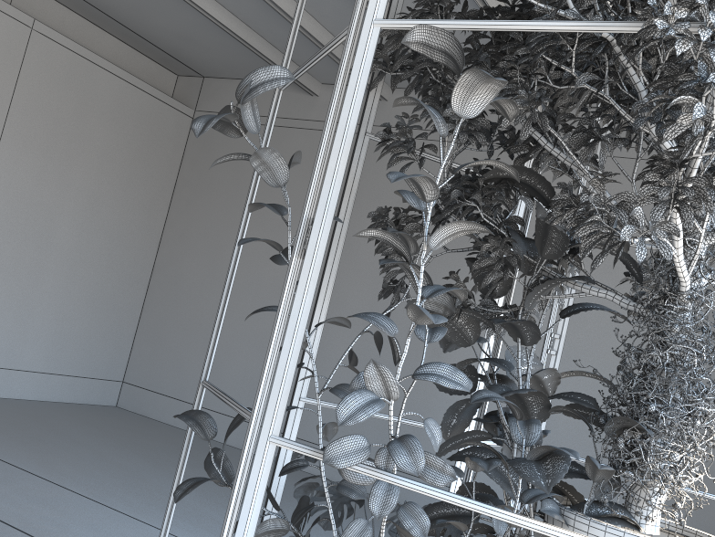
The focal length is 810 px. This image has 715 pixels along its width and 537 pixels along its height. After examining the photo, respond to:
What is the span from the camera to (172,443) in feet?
27.6

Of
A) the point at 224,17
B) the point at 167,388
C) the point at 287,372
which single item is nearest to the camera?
the point at 287,372

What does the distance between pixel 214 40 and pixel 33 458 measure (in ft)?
16.2

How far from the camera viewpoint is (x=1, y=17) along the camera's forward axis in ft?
26.1

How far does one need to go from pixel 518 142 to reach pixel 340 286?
5975mm

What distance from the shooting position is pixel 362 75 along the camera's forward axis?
2140mm

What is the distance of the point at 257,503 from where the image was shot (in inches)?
79.8

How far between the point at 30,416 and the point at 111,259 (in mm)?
2326

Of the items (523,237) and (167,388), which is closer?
(523,237)

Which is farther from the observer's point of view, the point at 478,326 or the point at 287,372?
the point at 478,326

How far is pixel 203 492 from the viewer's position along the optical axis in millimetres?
6459

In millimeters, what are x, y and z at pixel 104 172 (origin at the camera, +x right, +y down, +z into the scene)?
(-2911, -1106, 9347)

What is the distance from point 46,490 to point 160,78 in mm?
6442

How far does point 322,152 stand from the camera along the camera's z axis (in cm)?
216

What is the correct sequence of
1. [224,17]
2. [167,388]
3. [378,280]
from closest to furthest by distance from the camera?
[224,17] → [378,280] → [167,388]

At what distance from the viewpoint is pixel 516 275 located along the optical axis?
357cm

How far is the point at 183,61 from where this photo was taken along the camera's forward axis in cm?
1005

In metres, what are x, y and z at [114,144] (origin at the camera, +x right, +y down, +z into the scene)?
(-2.81, -1.43, 9.41)

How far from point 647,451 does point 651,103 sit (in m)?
1.03

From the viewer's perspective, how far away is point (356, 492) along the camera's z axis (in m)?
2.33

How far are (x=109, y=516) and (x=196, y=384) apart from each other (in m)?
4.43

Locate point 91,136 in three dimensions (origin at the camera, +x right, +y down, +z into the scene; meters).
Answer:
(-2.98, -1.48, 9.12)

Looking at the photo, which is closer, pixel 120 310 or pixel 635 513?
pixel 635 513
